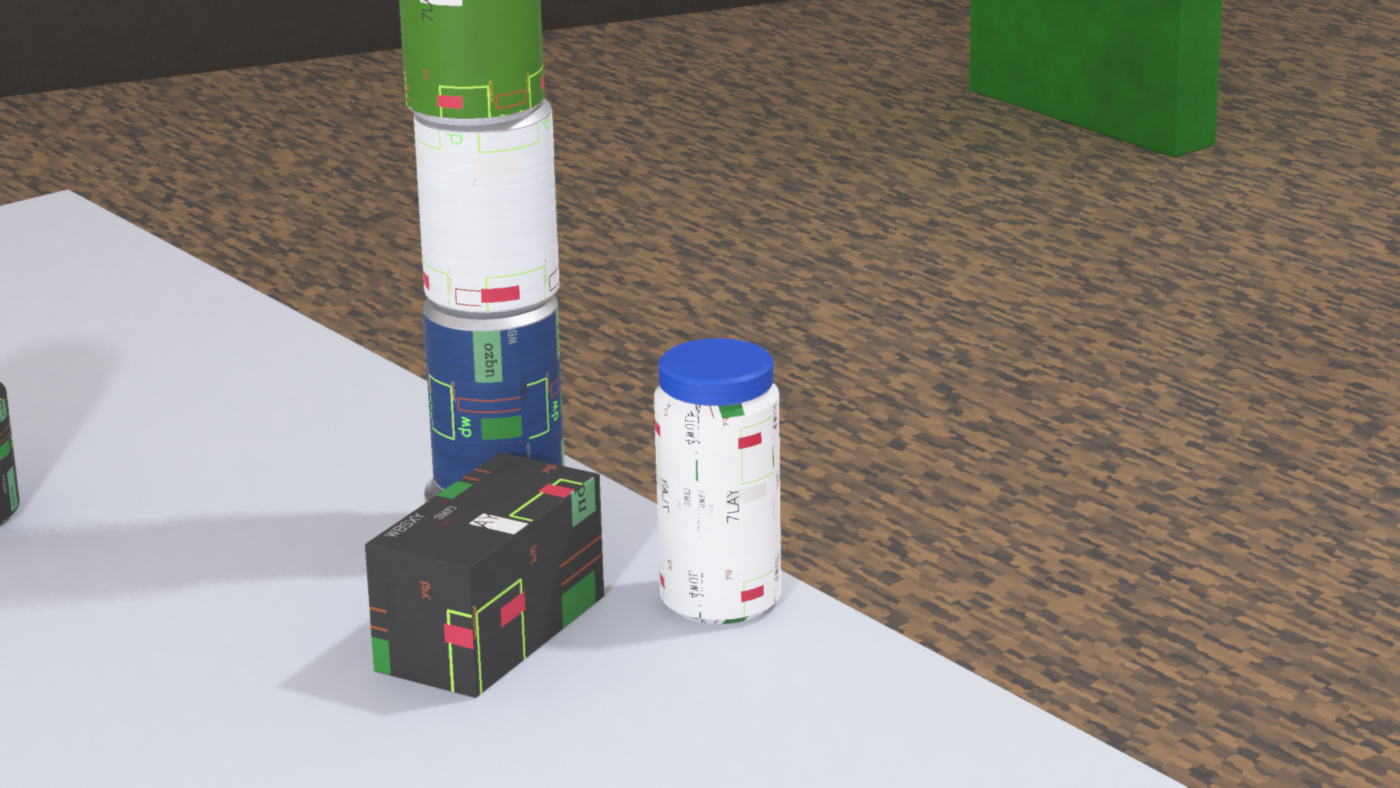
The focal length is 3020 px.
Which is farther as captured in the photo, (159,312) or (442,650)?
(159,312)

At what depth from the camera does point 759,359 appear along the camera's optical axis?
5.168 feet

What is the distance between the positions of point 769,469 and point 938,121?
128.90 inches

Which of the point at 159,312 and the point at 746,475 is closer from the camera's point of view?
the point at 746,475

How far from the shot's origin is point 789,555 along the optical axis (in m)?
3.375

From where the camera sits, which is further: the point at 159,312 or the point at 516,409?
the point at 159,312

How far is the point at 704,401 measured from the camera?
155.5 centimetres

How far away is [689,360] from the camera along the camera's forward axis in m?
1.576

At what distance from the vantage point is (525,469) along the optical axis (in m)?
1.617

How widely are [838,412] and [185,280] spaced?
1726 mm

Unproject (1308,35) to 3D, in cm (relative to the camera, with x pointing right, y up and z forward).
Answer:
(104.9, 61.8, 520.1)

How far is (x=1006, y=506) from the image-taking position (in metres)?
3.481

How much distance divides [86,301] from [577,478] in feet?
1.951

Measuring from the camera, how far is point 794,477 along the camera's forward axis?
3567 mm

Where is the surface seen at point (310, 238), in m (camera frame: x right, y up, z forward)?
(-0.563, 0.225, 4.363)

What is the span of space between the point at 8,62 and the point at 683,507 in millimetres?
3664

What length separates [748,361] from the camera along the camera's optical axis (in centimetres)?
157.3
